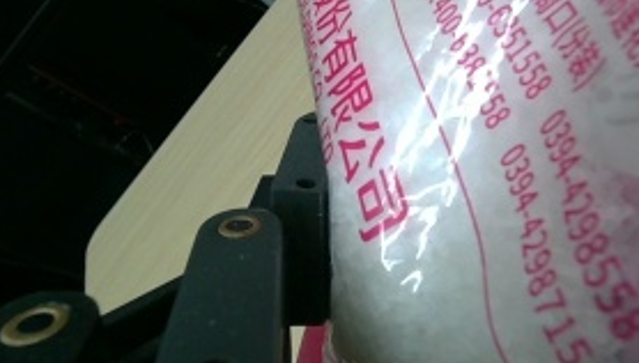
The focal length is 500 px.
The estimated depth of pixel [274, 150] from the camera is 354 mm.
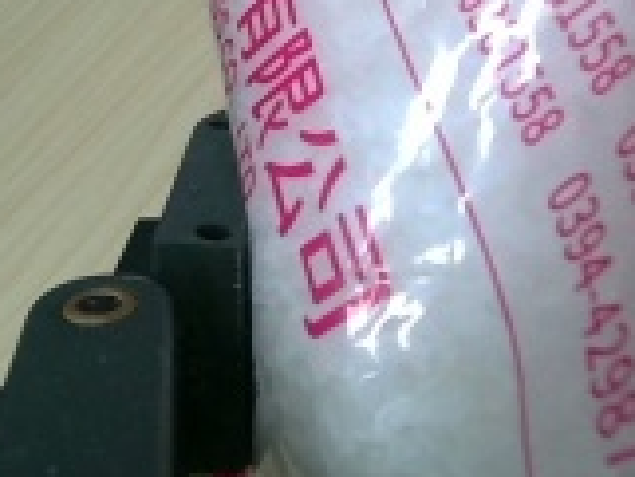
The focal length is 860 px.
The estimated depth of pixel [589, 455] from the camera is 61 mm.
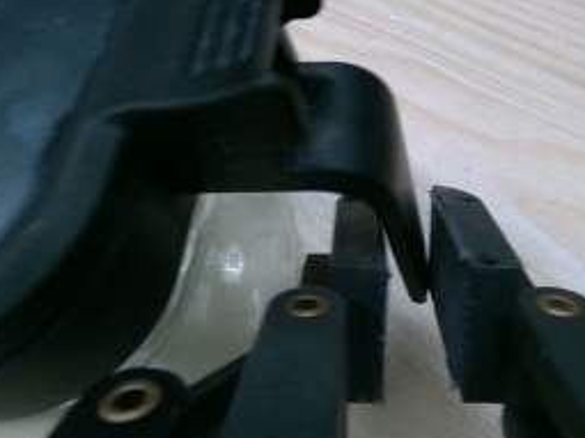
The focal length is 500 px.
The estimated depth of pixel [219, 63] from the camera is 62 mm.
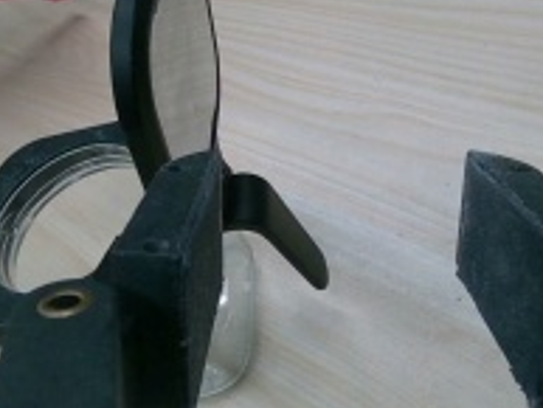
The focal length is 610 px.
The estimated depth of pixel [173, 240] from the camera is 75 mm.
